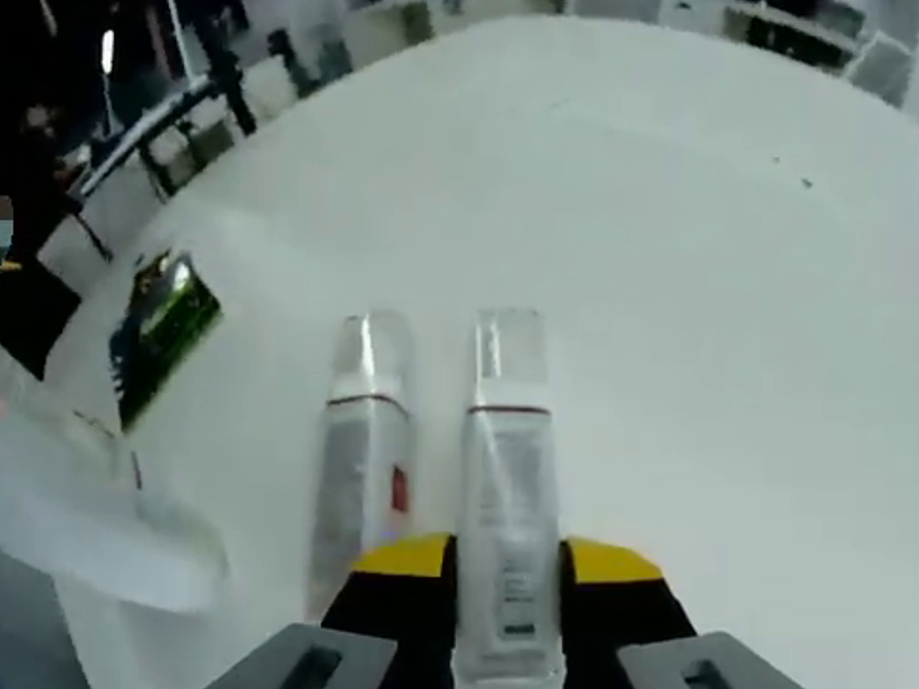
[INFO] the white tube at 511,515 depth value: 10 cm
